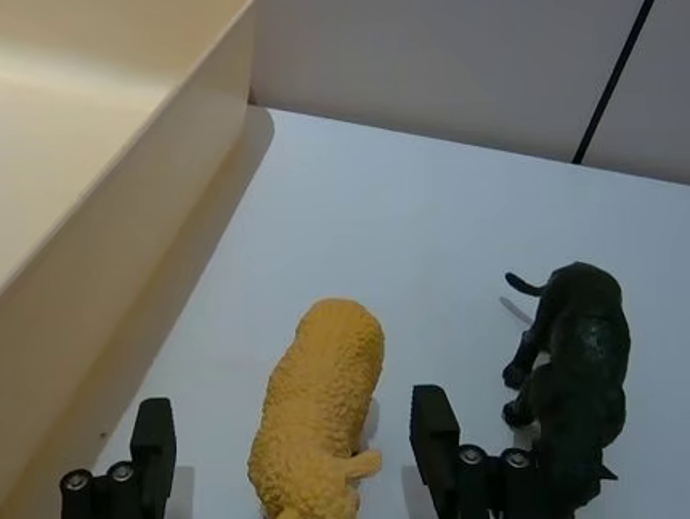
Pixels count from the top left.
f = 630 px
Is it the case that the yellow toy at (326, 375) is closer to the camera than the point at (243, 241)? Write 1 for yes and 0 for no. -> 1
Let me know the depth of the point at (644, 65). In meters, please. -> Looks like 0.331 m.
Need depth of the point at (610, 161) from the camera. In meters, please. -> Approximately 0.367 m.
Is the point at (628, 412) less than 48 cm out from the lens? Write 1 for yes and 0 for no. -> 1
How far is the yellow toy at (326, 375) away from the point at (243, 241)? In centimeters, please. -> About 11.6 cm apart.
